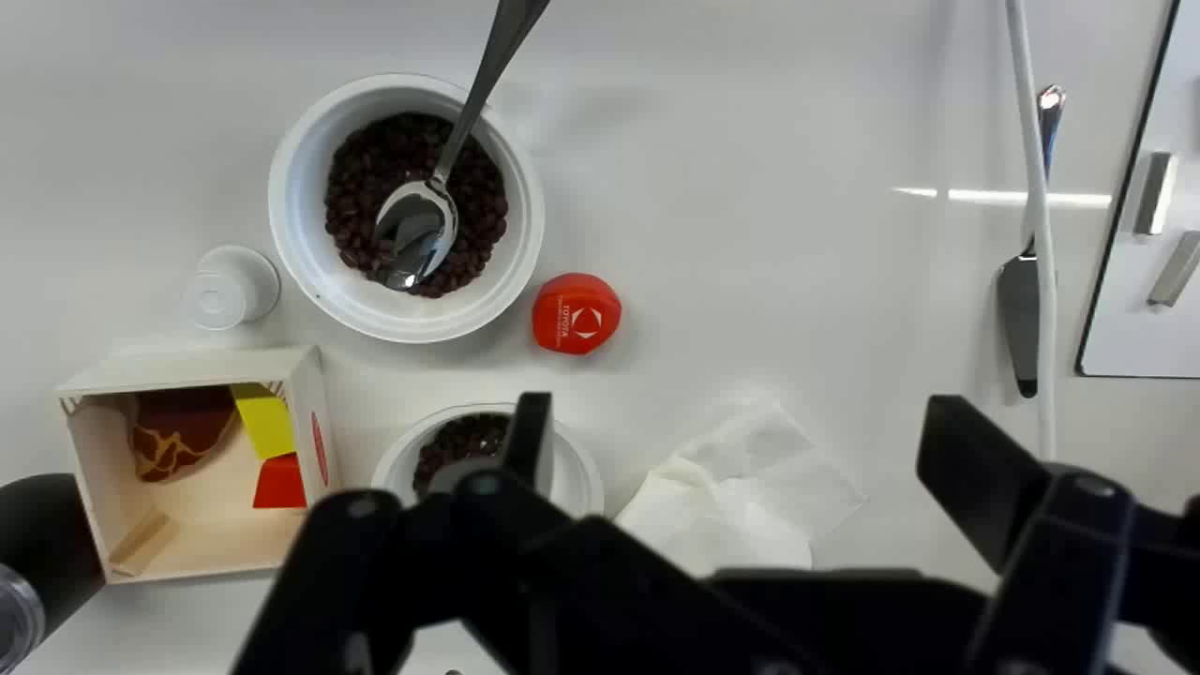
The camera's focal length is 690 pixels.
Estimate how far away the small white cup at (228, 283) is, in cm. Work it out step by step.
Physical size ≈ 5.1 cm
Endpoints: (216, 247), (241, 323)
Size in the image = √((241 − 216)² + (323 − 247)²) = 80 px
Depth = focal length × physical size / size in the image = 690 × 5.1 / 80 = 44.0 cm
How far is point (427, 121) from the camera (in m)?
0.413
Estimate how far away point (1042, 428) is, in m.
0.555
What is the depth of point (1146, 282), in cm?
53.3
